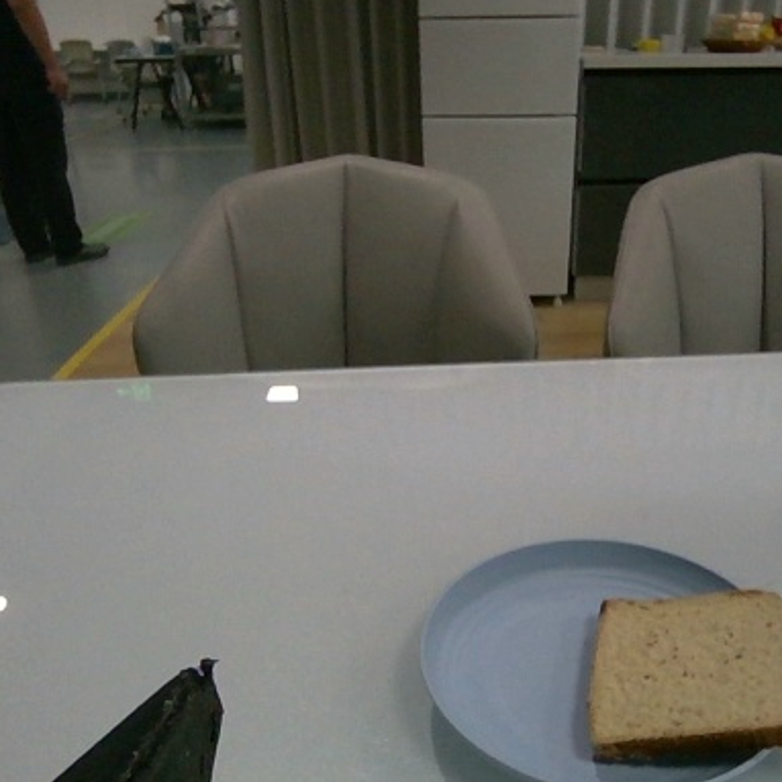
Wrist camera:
gripper pushed 60 cm where it points... still short of the plate seen at (505, 638)? no
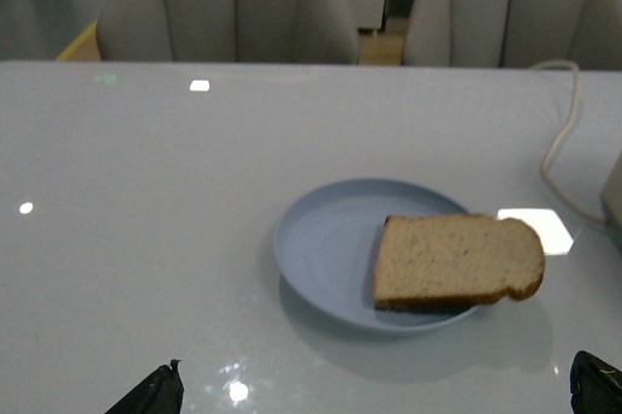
gripper pushed 80 cm where it points... still short of the plate seen at (325, 243)? no
